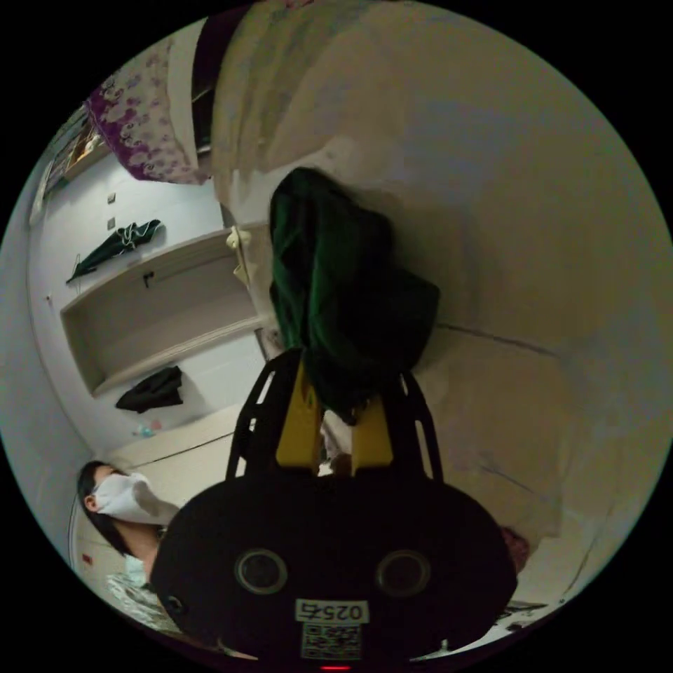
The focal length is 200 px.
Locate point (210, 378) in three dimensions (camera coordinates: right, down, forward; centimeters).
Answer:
(-135.8, 35.1, 182.4)

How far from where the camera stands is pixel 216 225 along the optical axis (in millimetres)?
1500

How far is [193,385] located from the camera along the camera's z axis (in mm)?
1743

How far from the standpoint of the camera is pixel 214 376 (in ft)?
6.035

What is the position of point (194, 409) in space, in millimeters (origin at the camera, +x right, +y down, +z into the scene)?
(-1611, 722, 1794)

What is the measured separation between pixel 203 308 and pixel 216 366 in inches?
26.62

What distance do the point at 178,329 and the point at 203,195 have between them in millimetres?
1436

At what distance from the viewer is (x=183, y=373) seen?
1664mm

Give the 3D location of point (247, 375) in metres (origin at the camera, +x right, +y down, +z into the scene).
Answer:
(-0.995, 0.332, 2.013)

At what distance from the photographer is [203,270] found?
1.769 metres

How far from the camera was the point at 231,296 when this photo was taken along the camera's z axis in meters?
1.997

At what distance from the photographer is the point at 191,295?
5.821ft

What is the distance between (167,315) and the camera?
1676 mm

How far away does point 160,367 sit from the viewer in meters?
1.539
